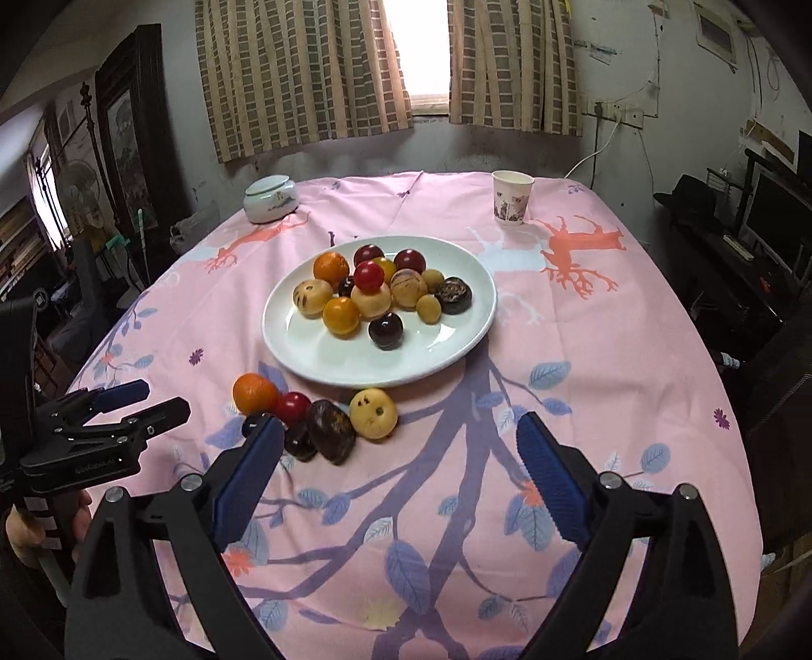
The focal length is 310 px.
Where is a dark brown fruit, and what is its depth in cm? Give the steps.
Pixel: (455, 296)
Endpoints: (446, 279), (462, 312)
Size in pixels = √((462 − 446)² + (312 − 279)²) = 37 px
Real size ≈ 4.1 cm
Distance from the camera = focal length × real size / size in pixels = 310 × 4.1 / 37 = 34.4 cm
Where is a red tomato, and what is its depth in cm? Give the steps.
Pixel: (368, 275)
Endpoints: (360, 290), (377, 263)
Size in pixels = √((377 − 360)² + (290 − 263)²) = 32 px
Real size ≈ 3.2 cm
Distance from the camera = focal length × real size / size in pixels = 310 × 3.2 / 32 = 31.0 cm
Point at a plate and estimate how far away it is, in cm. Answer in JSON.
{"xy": [300, 342], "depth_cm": 32.2}
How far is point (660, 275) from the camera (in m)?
0.348
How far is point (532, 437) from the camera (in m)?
0.097
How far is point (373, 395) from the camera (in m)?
0.231
